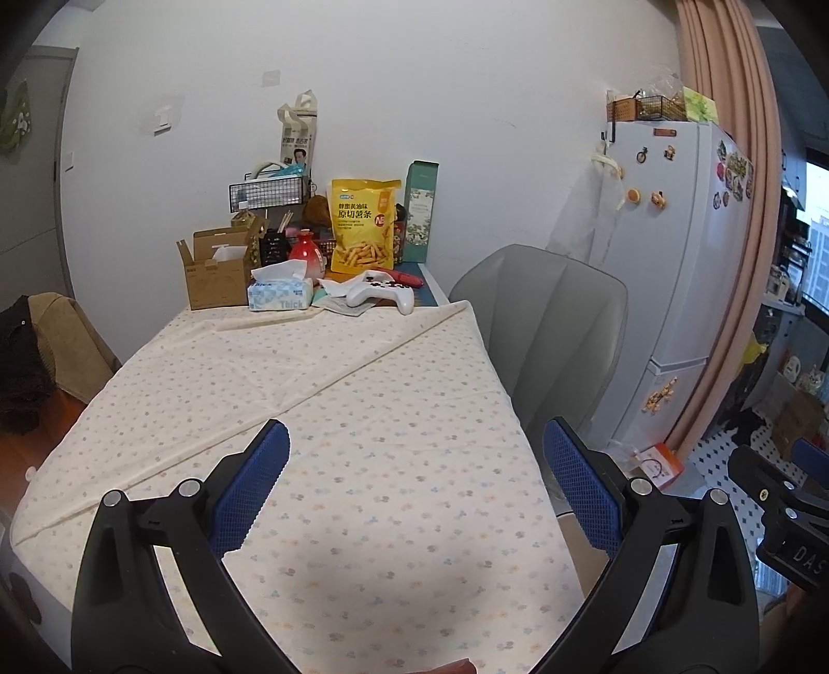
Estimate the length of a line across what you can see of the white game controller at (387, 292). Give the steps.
Physical size ≈ 14.3 cm
Endpoints: (352, 287), (413, 296)
Size in the image = sqrt((413 - 352)^2 + (296 - 287)^2) = 62 px
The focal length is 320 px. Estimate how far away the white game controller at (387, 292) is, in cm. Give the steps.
Distance from the camera = focal length * physical size / size in the image = 320 * 14.3 / 62 = 73.8 cm
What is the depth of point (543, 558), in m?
0.235
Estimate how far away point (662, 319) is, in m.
0.848
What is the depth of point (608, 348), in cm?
54.6
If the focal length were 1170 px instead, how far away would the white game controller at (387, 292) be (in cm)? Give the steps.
Distance from the camera = focal length * physical size / size in the image = 1170 * 14.3 / 62 = 269.9 cm
